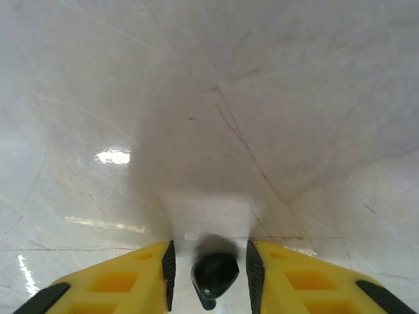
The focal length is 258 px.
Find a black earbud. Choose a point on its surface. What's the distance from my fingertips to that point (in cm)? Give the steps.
Where the fingertips would meet: at (210, 254), depth ≈ 9.3 cm
Black earbud: at (214, 274), depth ≈ 8.7 cm
Forward = object depth - fingertip depth = 8.7 - 9.3 = -0.6 cm
Right of the fingertips ≈ 0.1 cm
Down from the fingertips ≈ 0.5 cm
Total distance = sqrt(forward^2 + right^2 + down^2) = sqrt((-0.6)^2 + 0.1^2 + 0.5^2) = 0.8 cm
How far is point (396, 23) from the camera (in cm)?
5.4
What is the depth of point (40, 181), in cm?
8.3
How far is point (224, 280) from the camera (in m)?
0.09
